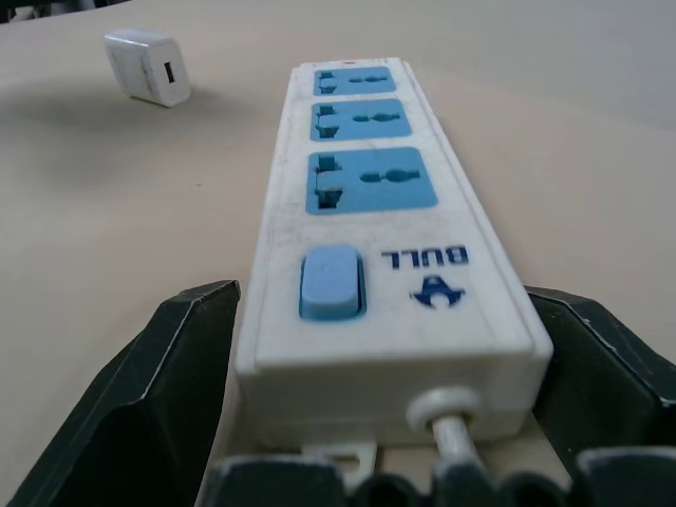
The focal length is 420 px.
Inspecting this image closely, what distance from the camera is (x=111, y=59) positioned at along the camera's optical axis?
256 mm

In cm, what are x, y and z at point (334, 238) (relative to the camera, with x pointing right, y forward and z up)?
(0.0, 9.2, 0.3)

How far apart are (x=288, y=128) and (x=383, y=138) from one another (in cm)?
3.3

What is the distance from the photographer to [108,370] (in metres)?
0.063

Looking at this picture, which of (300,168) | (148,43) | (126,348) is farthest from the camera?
(148,43)

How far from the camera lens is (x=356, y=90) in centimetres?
16.0

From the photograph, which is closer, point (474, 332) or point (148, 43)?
point (474, 332)

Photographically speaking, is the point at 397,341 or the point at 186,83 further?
the point at 186,83

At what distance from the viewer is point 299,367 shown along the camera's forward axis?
0.069m

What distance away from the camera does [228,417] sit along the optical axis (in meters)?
0.096

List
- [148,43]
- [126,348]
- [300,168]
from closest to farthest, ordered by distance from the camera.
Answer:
[126,348] → [300,168] → [148,43]

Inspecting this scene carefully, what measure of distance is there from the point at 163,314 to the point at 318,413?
1.31 inches

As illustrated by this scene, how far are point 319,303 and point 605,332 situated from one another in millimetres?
48

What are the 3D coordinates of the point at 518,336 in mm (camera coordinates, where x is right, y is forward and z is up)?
(31, 70, -14)

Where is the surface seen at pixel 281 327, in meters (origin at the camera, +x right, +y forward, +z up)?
(-0.009, 0.074, -0.013)

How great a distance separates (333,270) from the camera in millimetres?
80

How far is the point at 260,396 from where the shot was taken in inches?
2.85

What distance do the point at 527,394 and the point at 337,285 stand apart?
39 mm

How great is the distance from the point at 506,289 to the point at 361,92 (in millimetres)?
108

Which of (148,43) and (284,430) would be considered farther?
(148,43)

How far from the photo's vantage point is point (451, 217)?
0.311ft

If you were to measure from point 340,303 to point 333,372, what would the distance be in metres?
0.012

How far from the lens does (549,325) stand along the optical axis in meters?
0.078
